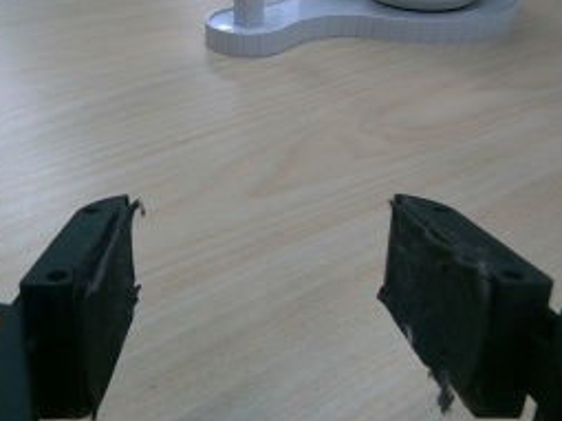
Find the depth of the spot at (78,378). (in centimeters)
6.8cm

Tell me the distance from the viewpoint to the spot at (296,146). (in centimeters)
23.0cm

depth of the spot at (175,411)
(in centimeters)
12.7cm

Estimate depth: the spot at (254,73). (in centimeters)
28.6cm

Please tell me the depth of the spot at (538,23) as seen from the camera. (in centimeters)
37.4cm

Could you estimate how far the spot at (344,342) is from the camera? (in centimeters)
14.9cm

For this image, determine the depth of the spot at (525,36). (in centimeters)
35.3cm

